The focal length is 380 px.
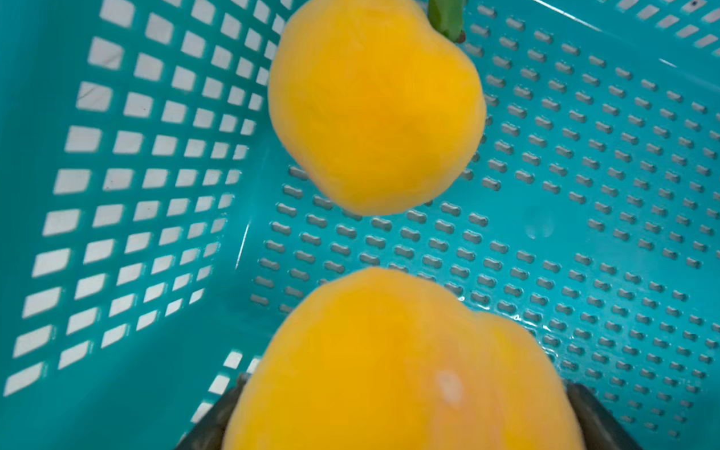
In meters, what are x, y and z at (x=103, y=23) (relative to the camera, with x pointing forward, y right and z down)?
(0.093, -0.060, -0.045)

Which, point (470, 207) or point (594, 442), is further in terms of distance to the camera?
point (470, 207)

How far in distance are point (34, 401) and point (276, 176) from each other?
0.344ft

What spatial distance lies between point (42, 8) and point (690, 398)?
0.307m

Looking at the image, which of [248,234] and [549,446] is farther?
[248,234]

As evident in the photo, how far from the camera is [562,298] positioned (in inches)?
7.70

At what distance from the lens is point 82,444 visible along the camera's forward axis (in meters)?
0.135

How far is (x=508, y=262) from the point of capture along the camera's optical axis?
0.192m

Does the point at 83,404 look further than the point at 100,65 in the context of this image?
Yes

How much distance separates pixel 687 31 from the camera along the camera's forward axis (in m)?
0.151

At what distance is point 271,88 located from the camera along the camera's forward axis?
114 millimetres

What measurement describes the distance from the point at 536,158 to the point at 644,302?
9.6 cm

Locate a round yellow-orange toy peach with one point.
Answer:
(388, 404)

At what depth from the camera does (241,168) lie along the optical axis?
17.5cm

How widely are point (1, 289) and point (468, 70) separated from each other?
0.130m

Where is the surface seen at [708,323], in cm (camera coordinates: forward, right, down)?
(19.6, 19.0, 5.0)

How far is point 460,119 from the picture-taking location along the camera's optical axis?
113mm

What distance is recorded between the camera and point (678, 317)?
19.6 centimetres
